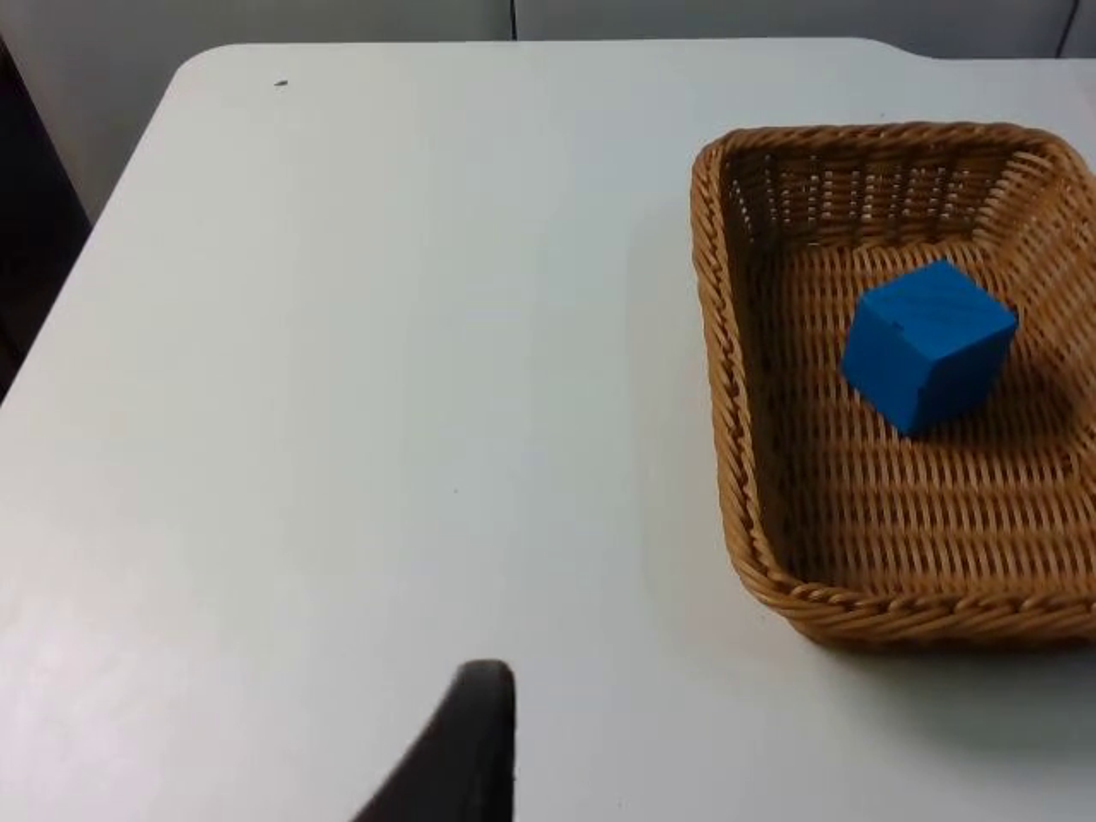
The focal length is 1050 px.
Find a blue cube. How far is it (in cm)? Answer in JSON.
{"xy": [930, 338], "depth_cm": 45.8}
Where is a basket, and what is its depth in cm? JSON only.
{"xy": [874, 535], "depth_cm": 45.8}
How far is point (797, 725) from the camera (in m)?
0.413
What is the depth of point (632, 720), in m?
0.417
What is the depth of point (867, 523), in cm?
46.2
